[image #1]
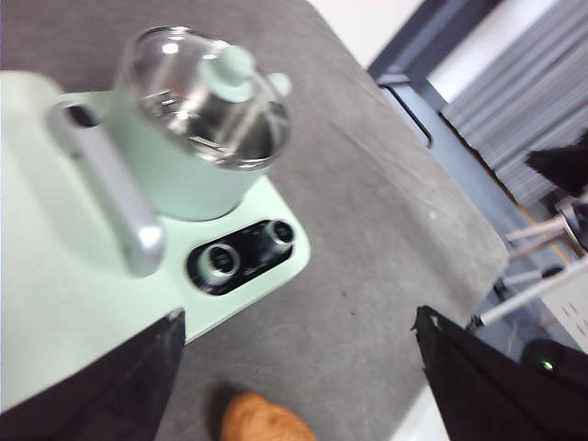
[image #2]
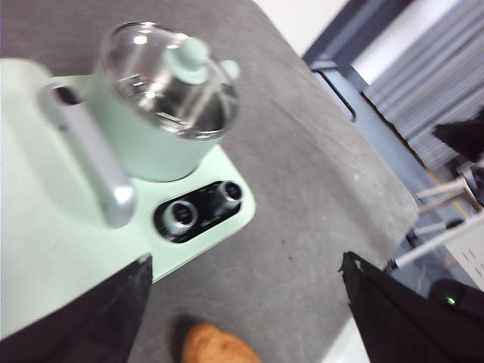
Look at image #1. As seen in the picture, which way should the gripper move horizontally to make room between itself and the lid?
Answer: right
